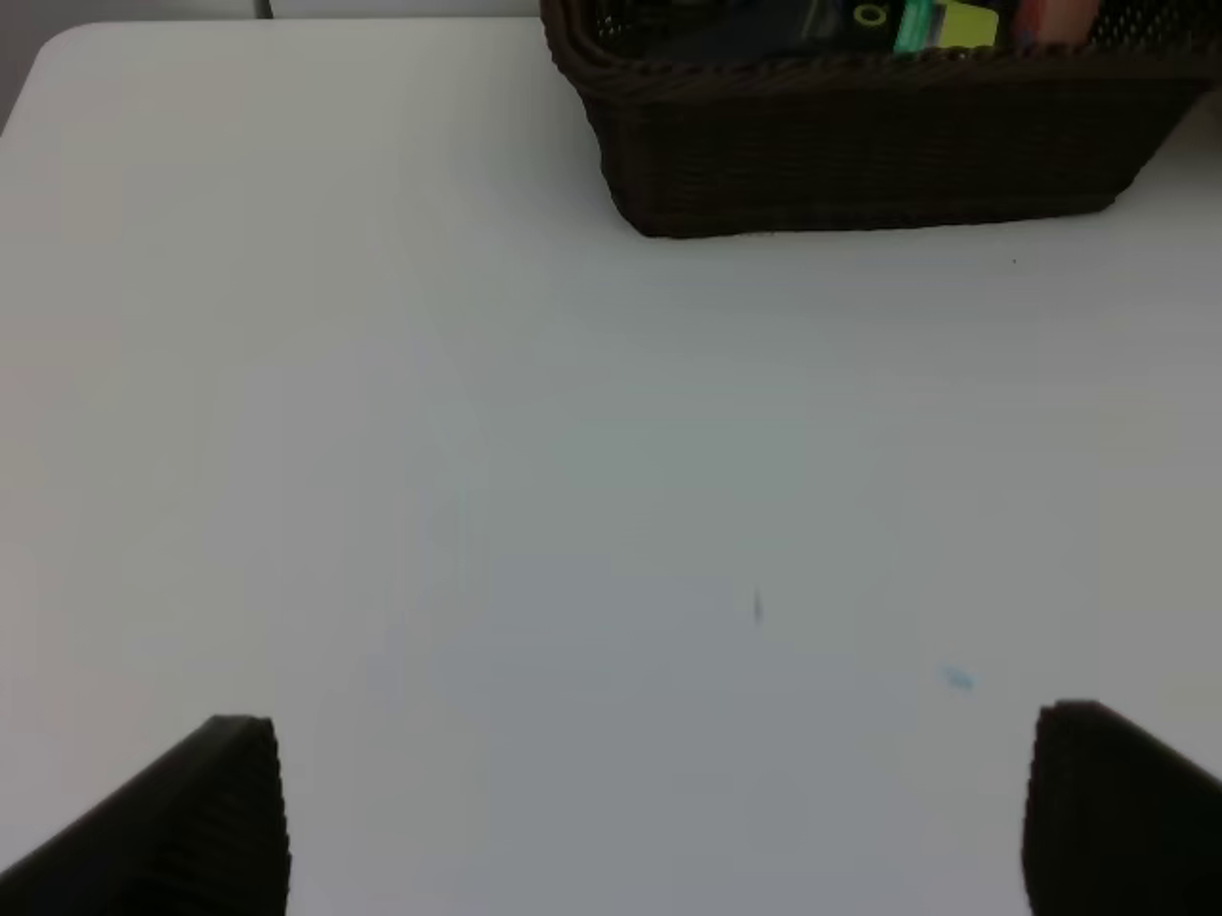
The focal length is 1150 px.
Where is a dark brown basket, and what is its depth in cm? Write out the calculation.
Pixel: (837, 142)
Edges: (589, 118), (1179, 118)
Span in pixels = 1179 − 589 = 590 px
Actual span ≈ 24.5 cm
Depth = focal length × actual span / span in pixels = 1150 × 24.5 / 590 = 47.8 cm
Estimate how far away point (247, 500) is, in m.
0.448
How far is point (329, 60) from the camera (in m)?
0.612
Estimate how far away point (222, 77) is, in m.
0.601
